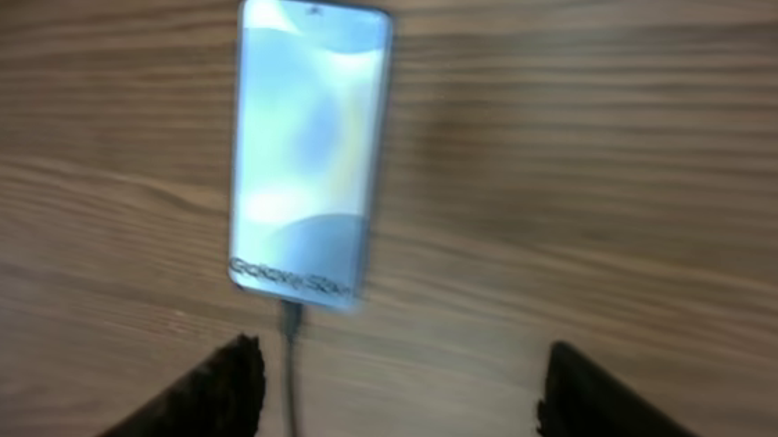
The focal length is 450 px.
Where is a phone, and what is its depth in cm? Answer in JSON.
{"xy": [314, 42], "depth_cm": 21.4}
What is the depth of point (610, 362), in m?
0.245
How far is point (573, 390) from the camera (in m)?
0.082
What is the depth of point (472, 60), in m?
0.215
